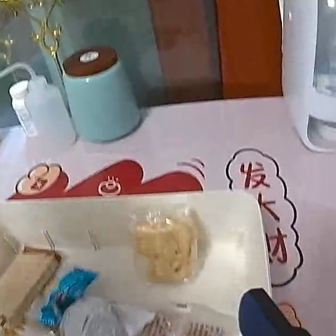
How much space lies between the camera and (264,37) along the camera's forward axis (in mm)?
544

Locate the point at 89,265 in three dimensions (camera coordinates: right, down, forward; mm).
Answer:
(-92, 116, 383)

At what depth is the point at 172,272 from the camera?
342 mm

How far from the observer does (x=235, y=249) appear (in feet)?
1.24

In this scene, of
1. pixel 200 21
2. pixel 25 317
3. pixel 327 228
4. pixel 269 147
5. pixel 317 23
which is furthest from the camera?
pixel 200 21

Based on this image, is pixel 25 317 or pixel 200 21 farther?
pixel 200 21

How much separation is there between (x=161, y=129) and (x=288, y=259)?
0.30 metres

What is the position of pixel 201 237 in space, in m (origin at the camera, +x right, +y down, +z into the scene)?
(0.039, 0.077, 0.377)

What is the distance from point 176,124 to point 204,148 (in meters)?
0.08

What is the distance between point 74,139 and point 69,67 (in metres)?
0.13

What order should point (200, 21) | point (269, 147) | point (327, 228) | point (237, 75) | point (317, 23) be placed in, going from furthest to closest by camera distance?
1. point (237, 75)
2. point (200, 21)
3. point (269, 147)
4. point (327, 228)
5. point (317, 23)

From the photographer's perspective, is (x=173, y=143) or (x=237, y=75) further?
(x=237, y=75)

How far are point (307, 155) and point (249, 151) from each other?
90 mm

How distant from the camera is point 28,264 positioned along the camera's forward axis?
370 millimetres

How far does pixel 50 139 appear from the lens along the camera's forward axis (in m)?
0.55

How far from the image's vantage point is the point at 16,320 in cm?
29.3

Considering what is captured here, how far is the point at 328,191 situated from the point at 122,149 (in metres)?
0.32

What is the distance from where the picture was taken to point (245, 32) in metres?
0.54

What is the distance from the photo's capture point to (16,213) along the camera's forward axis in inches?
14.43

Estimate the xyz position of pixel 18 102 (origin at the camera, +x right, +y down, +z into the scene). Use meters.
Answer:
(-0.255, -0.119, 0.543)

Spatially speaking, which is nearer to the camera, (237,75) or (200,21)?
(200,21)

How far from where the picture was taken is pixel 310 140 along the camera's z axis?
18.43 inches

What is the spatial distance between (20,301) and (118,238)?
133 mm
